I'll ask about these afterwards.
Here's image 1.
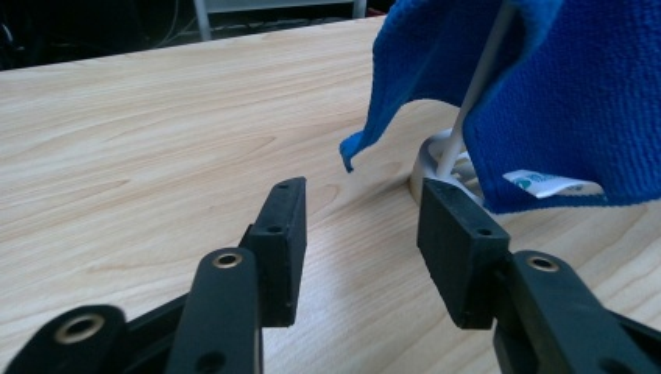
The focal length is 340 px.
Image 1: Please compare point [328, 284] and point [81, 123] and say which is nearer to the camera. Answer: Point [328, 284].
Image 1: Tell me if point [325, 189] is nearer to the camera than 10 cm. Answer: No.
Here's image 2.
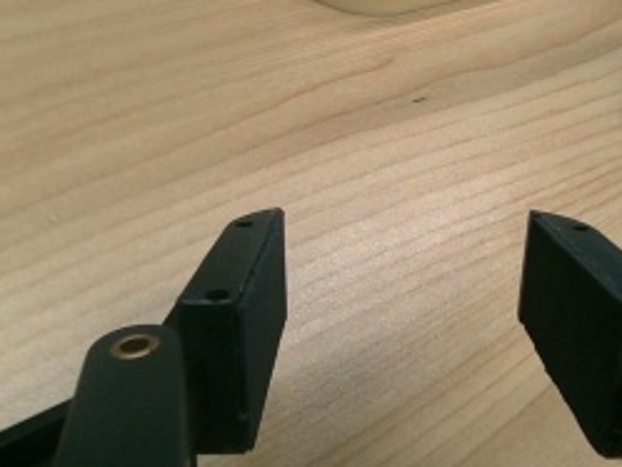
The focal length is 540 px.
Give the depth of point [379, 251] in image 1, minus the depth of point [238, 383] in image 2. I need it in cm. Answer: 11.2 cm.
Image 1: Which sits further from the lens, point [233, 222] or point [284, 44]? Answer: Point [284, 44].
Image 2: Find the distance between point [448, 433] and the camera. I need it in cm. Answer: 12.4 cm.
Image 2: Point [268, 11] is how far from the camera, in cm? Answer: 20.0 cm.
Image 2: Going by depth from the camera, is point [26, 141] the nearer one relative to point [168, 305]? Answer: No.
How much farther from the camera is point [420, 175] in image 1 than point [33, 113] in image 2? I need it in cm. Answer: 3.9 cm.
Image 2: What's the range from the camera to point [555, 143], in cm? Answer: 17.9 cm.
